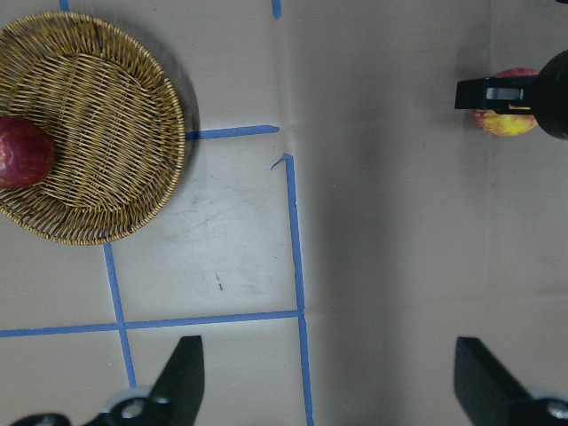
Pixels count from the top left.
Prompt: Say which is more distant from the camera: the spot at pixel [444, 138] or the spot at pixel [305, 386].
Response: the spot at pixel [305, 386]

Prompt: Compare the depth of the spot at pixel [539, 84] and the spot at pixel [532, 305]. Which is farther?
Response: the spot at pixel [532, 305]

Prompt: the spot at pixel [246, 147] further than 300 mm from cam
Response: yes

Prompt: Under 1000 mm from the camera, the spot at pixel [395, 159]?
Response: yes

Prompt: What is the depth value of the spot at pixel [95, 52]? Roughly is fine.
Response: 458 mm

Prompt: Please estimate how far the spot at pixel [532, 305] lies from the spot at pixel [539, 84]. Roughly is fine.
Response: 336 mm

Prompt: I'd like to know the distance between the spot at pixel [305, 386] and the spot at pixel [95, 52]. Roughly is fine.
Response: 492 mm

